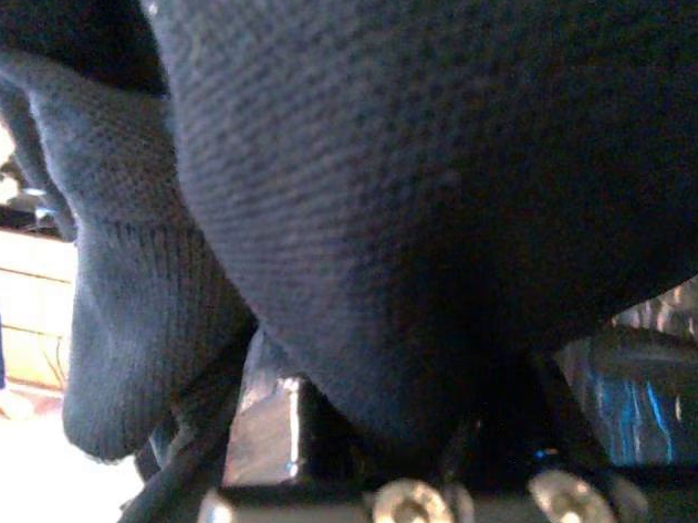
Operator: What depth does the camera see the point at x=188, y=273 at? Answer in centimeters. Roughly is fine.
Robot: The depth is 6 cm.
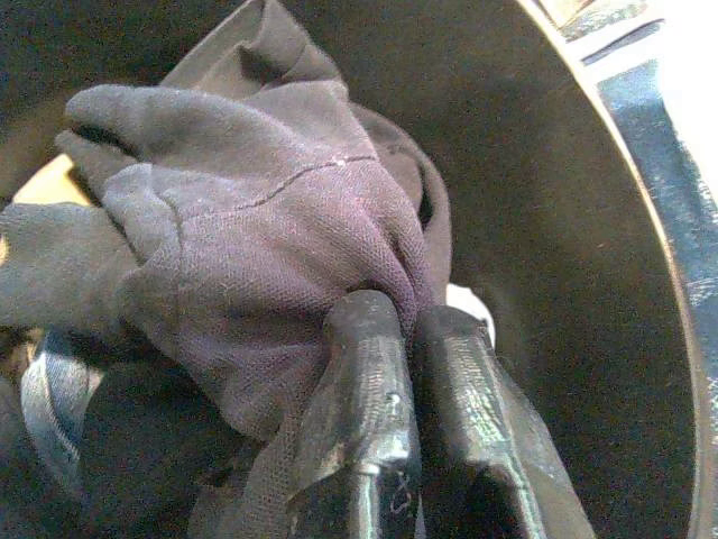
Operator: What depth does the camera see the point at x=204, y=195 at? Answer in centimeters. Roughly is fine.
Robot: The depth is 11 cm.
